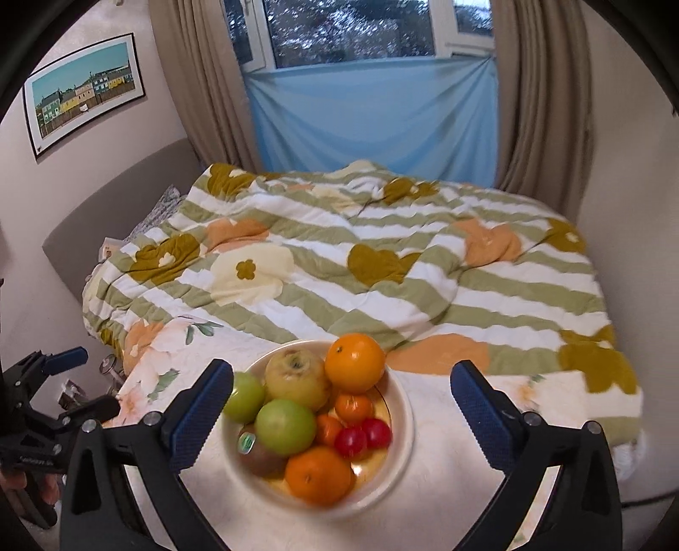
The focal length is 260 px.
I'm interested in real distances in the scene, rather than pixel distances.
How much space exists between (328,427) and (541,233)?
0.877 m

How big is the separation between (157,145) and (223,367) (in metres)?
1.685

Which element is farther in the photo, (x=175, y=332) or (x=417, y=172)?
(x=417, y=172)

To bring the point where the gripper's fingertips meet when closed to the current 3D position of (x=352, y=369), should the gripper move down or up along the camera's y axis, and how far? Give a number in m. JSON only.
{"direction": "down", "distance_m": 0.037}

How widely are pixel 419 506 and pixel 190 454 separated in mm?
230

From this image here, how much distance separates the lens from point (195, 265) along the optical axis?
846mm

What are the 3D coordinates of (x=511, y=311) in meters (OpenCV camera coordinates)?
(0.408, 0.053, 0.526)

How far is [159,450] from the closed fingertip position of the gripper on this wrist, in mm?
96

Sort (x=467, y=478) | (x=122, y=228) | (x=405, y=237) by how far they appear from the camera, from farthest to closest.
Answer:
(x=122, y=228), (x=405, y=237), (x=467, y=478)

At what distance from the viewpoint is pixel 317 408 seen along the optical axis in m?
0.245

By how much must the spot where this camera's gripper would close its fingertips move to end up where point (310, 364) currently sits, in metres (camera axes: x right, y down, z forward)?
(-0.030, 0.037, 0.119)

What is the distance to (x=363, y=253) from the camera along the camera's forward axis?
0.669m

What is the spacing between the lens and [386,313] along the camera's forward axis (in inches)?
20.18

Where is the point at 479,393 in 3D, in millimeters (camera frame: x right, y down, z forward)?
(52, 39, 82)

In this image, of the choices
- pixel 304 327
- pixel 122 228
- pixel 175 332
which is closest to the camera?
pixel 175 332

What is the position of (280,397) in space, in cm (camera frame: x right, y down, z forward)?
(-5.8, 10.5, 23.3)

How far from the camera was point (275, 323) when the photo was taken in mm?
597

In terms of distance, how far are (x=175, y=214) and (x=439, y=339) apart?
113.8cm

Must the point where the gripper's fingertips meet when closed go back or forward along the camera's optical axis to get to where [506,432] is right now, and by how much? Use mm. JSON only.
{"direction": "back", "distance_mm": 69}

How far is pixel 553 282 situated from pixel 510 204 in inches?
17.99

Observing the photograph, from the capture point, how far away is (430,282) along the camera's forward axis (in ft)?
1.825

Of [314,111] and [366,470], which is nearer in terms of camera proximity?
[366,470]

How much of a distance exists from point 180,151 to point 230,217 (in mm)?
893

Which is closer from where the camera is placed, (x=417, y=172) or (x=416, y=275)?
(x=416, y=275)

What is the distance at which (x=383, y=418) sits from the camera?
24.6cm

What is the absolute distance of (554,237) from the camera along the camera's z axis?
658mm

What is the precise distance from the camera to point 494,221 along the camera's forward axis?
0.779 metres
